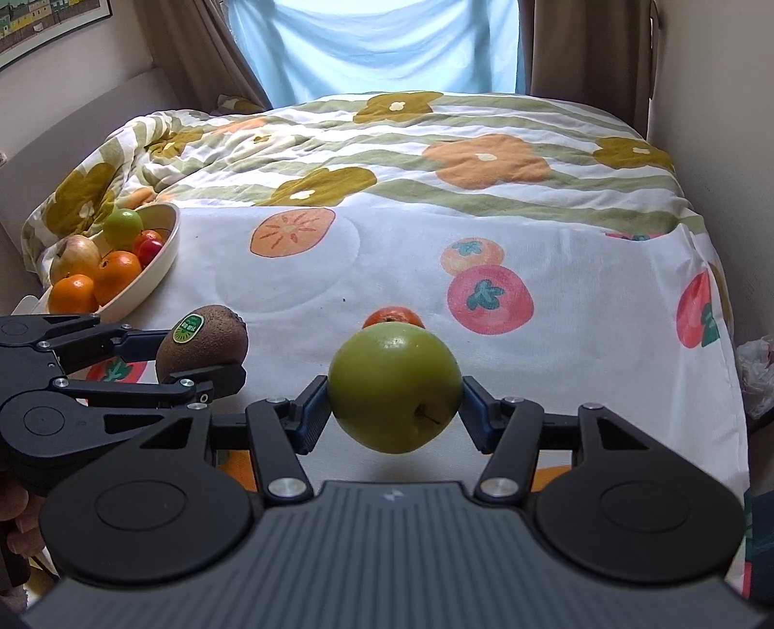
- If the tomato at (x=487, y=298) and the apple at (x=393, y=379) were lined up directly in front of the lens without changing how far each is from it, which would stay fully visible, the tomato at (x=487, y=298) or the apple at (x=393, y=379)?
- The apple
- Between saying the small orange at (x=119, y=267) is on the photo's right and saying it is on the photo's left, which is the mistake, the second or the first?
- The first
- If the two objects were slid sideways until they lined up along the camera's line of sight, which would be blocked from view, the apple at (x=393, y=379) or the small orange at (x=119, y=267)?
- The small orange
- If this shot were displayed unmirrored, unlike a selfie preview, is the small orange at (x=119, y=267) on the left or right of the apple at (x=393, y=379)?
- Left
